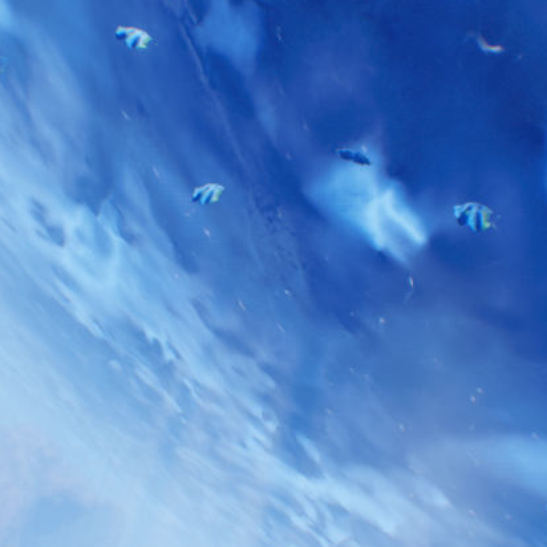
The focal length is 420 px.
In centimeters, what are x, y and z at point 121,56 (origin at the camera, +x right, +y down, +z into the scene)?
(-309, -437, 861)

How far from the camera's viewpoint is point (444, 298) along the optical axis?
26.4 feet

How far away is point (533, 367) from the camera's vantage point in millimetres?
7934

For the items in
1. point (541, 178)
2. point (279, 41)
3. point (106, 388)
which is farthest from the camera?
point (106, 388)

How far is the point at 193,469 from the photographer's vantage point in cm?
2573

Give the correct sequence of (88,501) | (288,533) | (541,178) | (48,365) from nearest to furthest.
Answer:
(541,178)
(288,533)
(88,501)
(48,365)

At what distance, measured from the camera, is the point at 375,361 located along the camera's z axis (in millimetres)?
10203

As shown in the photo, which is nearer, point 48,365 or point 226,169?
point 226,169

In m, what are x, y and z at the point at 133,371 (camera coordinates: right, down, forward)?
(-6.90, 4.81, 20.33)

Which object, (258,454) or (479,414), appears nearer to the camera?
(479,414)

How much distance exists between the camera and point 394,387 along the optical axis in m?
10.4

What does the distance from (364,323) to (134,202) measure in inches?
270

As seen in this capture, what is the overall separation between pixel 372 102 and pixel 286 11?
72.6 inches

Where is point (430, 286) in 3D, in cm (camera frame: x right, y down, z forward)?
(290, 25, 804)

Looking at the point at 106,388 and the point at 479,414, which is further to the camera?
the point at 106,388

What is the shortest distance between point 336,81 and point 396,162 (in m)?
1.56

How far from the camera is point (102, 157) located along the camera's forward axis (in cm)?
1102

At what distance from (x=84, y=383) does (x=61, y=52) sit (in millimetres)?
23013

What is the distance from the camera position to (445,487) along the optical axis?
39.0 ft

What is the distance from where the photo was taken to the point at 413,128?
6.49m

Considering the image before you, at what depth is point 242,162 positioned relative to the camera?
28.3 ft

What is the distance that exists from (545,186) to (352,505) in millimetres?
14173

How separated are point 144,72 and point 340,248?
17.4ft
